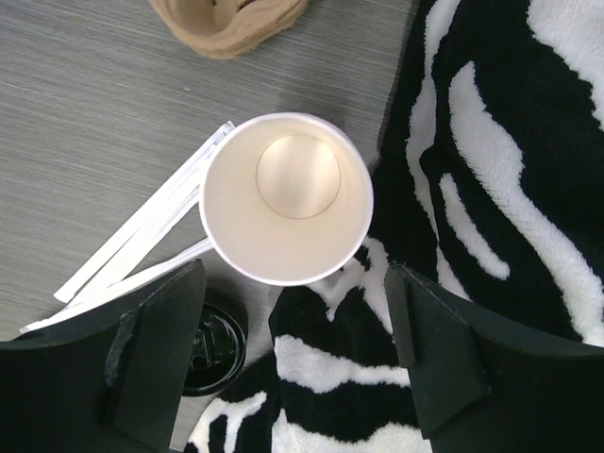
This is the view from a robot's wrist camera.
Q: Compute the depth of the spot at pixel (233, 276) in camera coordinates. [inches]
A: I'd say 13.4 in.
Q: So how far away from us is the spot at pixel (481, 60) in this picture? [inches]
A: That's 7.5 in.
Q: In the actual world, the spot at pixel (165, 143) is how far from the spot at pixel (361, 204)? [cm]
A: Approximately 19.5 cm.
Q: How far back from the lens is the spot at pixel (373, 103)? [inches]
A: It's roughly 11.5 in from the lens.
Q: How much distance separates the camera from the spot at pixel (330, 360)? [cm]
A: 24.1 cm.
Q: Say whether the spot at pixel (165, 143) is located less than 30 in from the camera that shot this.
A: yes
